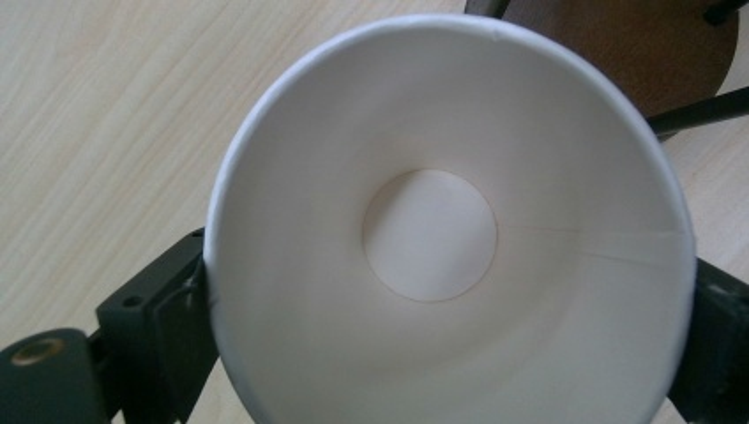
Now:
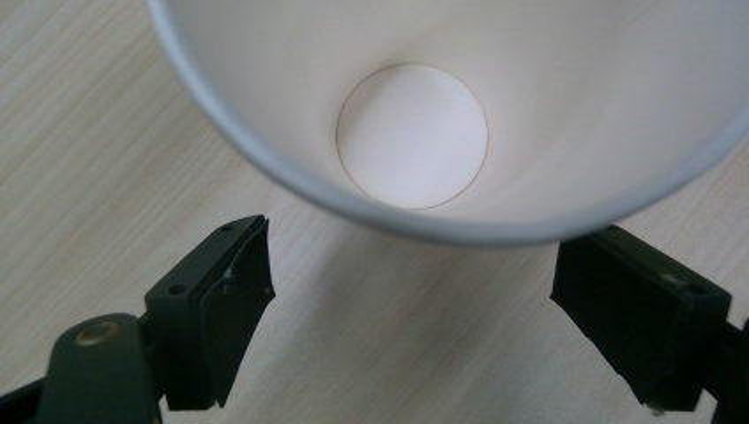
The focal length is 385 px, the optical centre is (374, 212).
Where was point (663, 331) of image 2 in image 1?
on the gripper
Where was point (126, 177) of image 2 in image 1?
hidden
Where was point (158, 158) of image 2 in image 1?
hidden
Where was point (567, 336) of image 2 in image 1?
out of view
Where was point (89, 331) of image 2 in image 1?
on the gripper
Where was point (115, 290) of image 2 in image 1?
hidden
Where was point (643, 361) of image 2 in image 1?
on the gripper
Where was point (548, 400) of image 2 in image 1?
out of view
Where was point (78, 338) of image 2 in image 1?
on the gripper
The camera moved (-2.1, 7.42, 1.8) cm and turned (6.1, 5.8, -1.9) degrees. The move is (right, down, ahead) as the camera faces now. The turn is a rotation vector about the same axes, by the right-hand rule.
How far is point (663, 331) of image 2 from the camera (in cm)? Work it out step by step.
Same point in image 1: it moves with the camera, so can't triangulate
Estimated depth: about 6.6 cm
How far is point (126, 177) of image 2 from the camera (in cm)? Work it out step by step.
Same point in image 1: hidden, so can't triangulate
Estimated depth: about 15.6 cm
